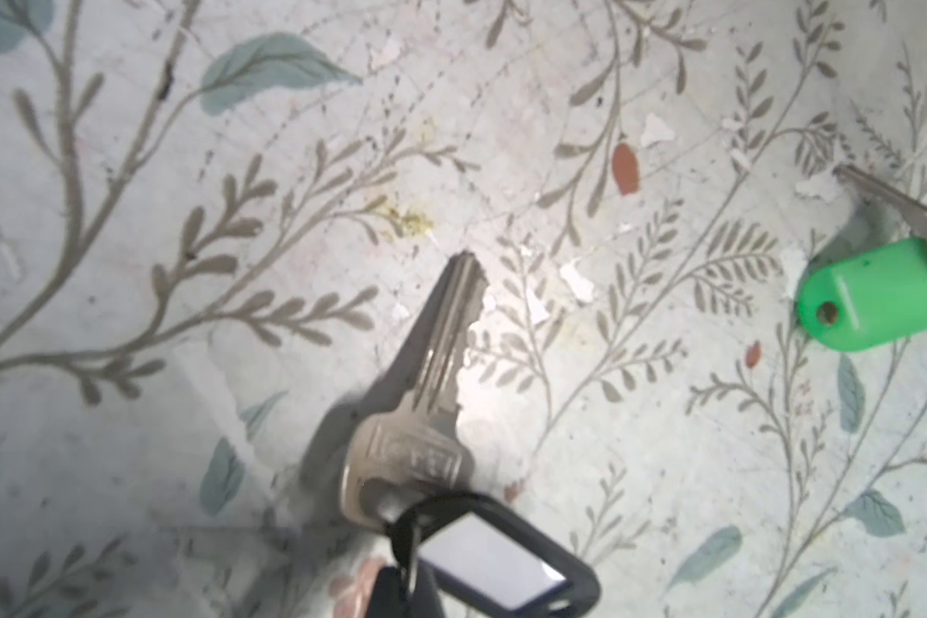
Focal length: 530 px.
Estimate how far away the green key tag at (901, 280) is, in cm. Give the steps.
Actual span ≈ 2.2 cm
Edges: (890, 245), (918, 332)
Apparent span = √((918 − 890)² + (332 − 245)²) = 91 px
Depth = focal length × actual span ÷ apparent span = 530 × 2.2 ÷ 91 = 12.8 cm
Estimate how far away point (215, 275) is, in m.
0.093
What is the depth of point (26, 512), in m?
0.088
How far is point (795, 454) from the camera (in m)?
0.145
